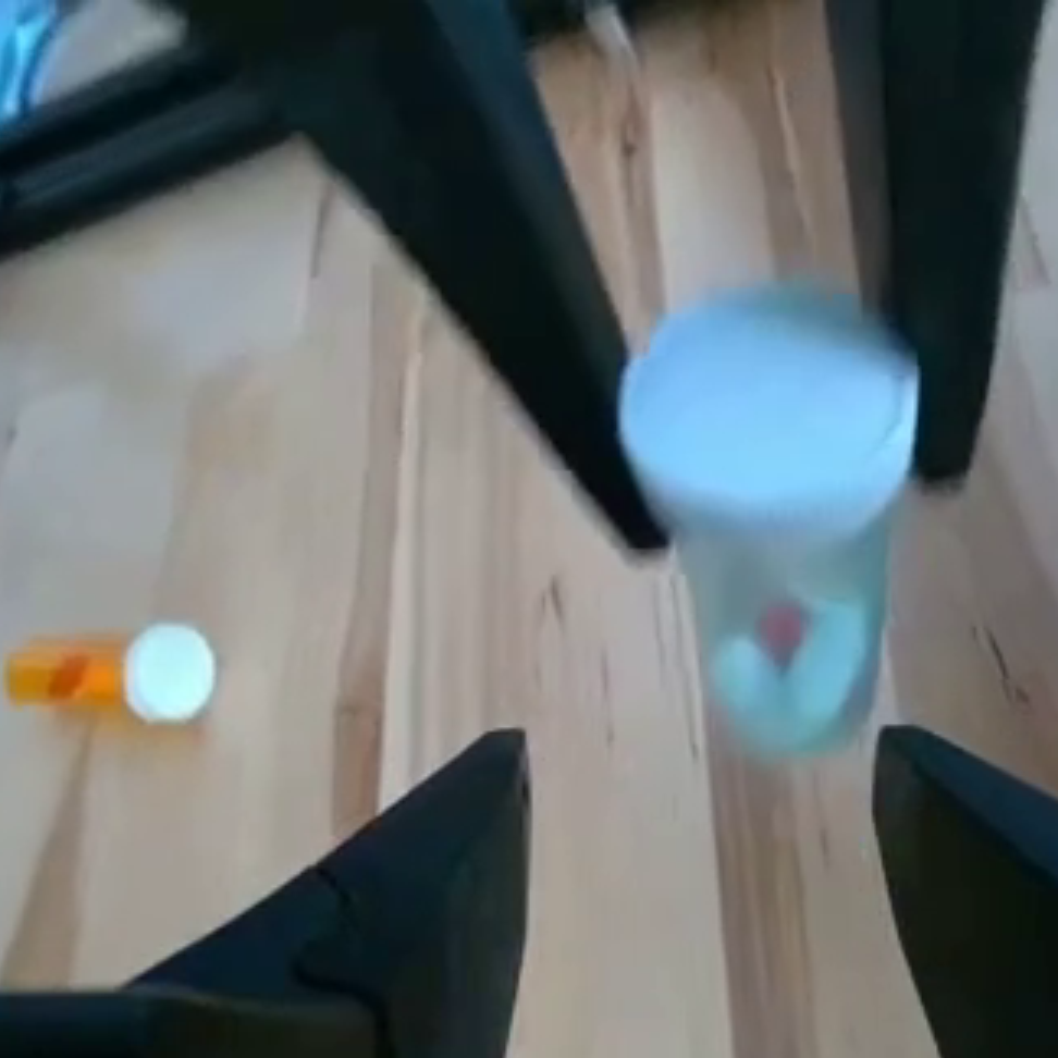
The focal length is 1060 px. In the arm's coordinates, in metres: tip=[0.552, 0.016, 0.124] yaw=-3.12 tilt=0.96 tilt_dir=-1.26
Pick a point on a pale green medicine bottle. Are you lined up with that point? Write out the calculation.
Pale green medicine bottle: pixel (795, 657)
Where the gripper would land if it went straight down: (908, 982)
Error right in the image: about 0.011 m (measured parallel to the ground, though from here the point appears left of the landing spot)
Error up in the image: about 0.004 m
Image right, in the arm's axes = (cos(yaw), sin(yaw)) = (cos(-3.12), sin(-3.12)) = (-1.000, -0.022)
Image up, in the arm's axes = (-sin(yaw), cos(yaw)) = (0.022, -1.000)
Move = error right * image right + error up * image up = 0.011 * (-1.000, -0.022) + 0.004 * (0.022, -1.000) = (-0.011, -0.004) m
Goal = tip + move = (0.552, 0.016) + (-0.011, -0.004) = (0.541, 0.012) m
Distance to move = sqrt((-0.011)^2 + (-0.004)^2) = 0.012 m
Lined up (within 0.02 m)? 0.012 < 0.02, so yes
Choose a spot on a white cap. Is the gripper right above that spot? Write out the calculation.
White cap: pixel (769, 406)
Where the gripper would land if it went straight down: (908, 982)
Error right in the image: about 0.016 m (measured parallel to the ground, though from here the point appears left of the landing spot)
Error up in the image: about 0.013 m
Image right, in the arm's axes = (cos(yaw), sin(yaw)) = (cos(-3.12), sin(-3.12)) = (-1.000, -0.022)
Image up, in the arm's axes = (-sin(yaw), cos(yaw)) = (0.022, -1.000)
Move = error right * image right + error up * image up = 0.016 * (-1.000, -0.022) + 0.013 * (0.022, -1.000) = (-0.016, -0.013) m
Goal = tip + move = (0.552, 0.016) + (-0.016, -0.013) = (0.536, 0.003) m
Distance to move = sqrt((-0.016)^2 + (-0.013)^2) = 0.021 m
Lined up (within 0.02 m)? 0.021 >= 0.02, so no
